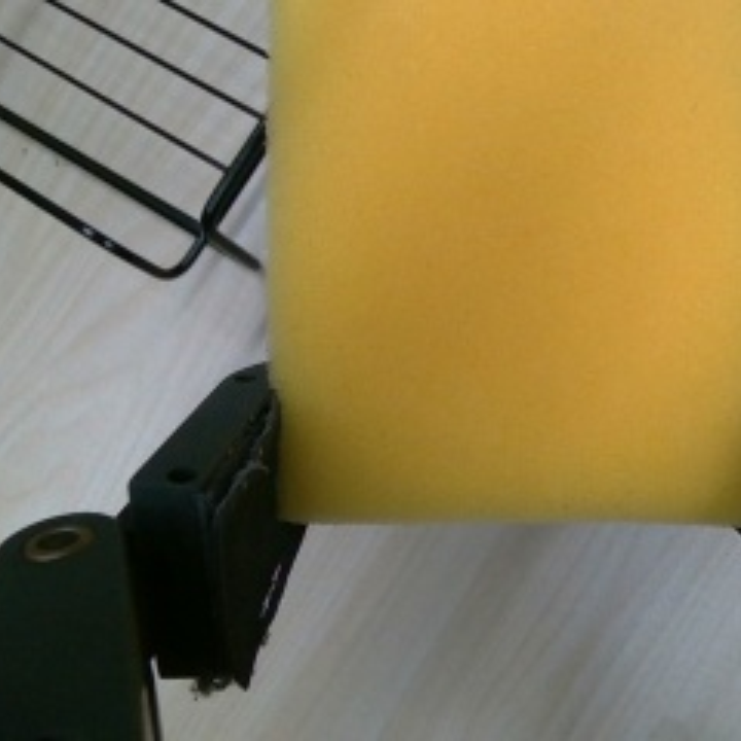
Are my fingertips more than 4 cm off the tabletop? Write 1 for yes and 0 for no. 1
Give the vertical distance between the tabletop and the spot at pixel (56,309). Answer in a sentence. Its height is 0.0 cm.
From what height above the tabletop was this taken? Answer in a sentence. The camera is at 20.5 cm.
